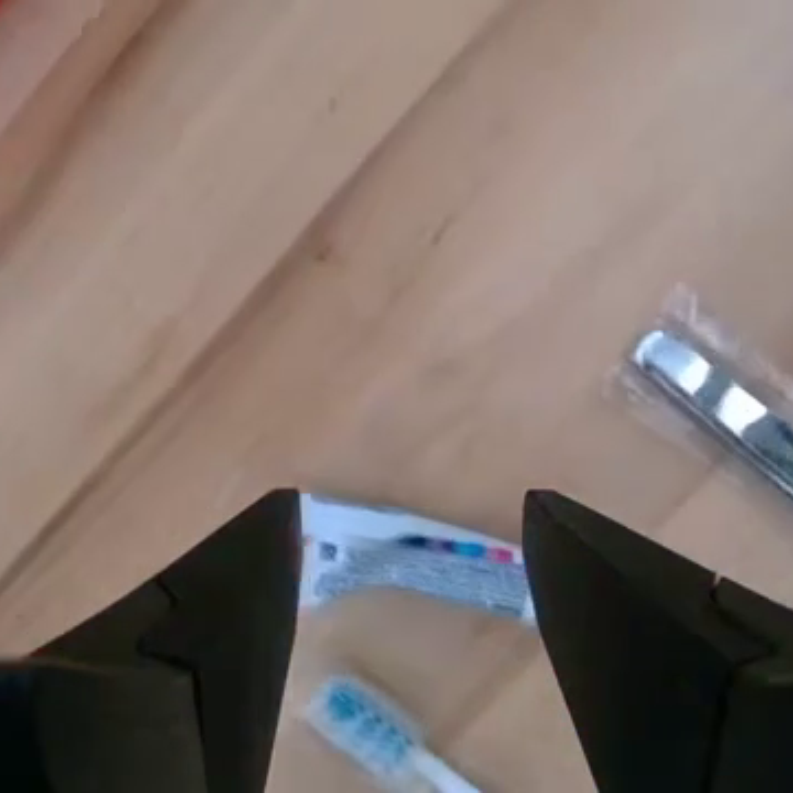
Distance from the claw tips to the little white tube at pixel 410,567 is estimated at 9 centimetres.
